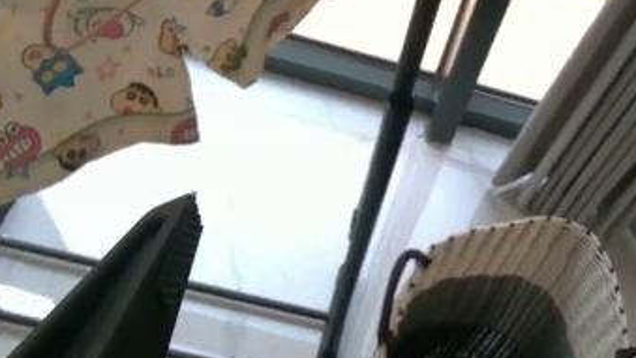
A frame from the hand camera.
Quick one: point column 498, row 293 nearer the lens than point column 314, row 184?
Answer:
yes
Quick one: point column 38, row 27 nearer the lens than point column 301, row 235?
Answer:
yes
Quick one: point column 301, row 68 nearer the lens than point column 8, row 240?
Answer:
no
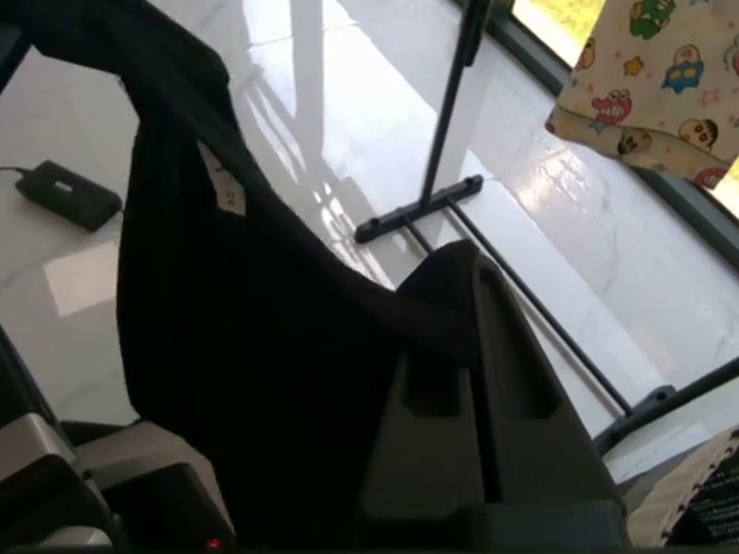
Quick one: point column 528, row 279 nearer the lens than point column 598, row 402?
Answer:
no
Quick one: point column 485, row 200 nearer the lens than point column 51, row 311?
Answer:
no
